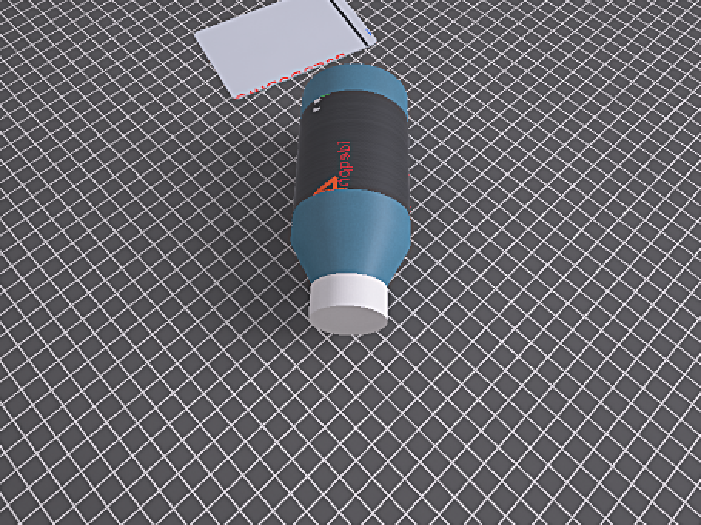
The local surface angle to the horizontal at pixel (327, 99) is 30°.
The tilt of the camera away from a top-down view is 27°.
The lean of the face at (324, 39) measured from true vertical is 90°.
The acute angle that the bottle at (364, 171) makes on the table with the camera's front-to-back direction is 2°.
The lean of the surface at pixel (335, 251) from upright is 56°.
